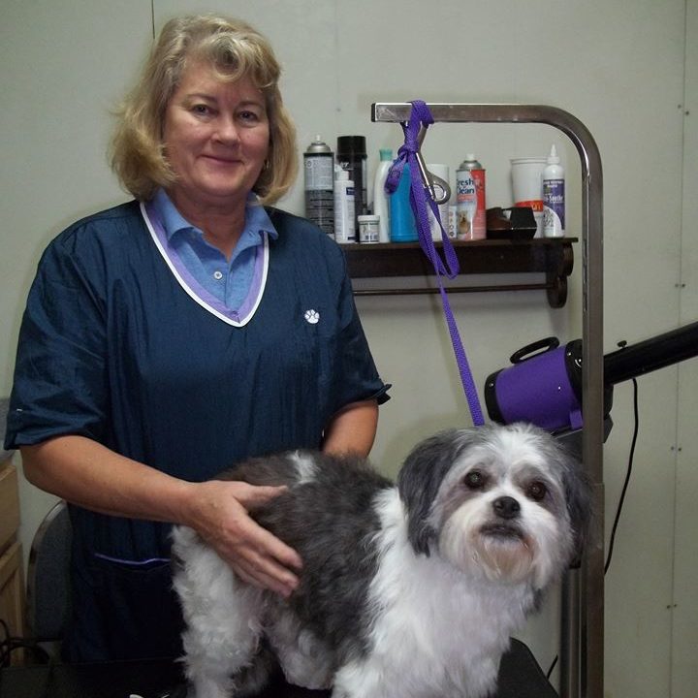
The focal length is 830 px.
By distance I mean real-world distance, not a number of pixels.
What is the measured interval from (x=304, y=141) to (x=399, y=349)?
670 millimetres

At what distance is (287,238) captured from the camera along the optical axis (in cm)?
154

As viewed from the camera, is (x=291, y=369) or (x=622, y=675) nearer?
(x=291, y=369)

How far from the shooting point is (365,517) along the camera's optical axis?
120cm

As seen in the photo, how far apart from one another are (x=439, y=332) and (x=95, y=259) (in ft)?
4.36

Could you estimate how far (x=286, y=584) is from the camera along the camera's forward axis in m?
1.18

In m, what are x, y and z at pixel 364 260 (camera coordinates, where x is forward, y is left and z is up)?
(2.35, -0.04, 0.25)

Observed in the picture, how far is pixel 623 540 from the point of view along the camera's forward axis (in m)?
2.67

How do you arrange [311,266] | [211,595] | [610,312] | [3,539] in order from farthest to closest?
[610,312] → [3,539] → [311,266] → [211,595]

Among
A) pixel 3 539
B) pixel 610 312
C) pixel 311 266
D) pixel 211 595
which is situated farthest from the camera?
pixel 610 312

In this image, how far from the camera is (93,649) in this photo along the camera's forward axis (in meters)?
1.53

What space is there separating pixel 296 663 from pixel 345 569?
285 mm

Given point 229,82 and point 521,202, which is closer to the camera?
point 229,82

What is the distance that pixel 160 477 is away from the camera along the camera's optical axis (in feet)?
4.01

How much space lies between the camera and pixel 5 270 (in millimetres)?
2330

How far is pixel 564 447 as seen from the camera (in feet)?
3.97

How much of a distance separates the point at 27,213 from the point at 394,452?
4.13 feet

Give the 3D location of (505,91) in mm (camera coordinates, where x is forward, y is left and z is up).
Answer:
(2432, -460, 756)

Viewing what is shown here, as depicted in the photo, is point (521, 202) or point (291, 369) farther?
point (521, 202)

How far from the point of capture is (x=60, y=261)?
136 cm

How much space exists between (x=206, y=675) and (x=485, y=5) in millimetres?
1957

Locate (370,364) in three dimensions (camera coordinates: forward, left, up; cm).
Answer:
(162, -4, -3)

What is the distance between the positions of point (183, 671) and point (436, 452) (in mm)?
621
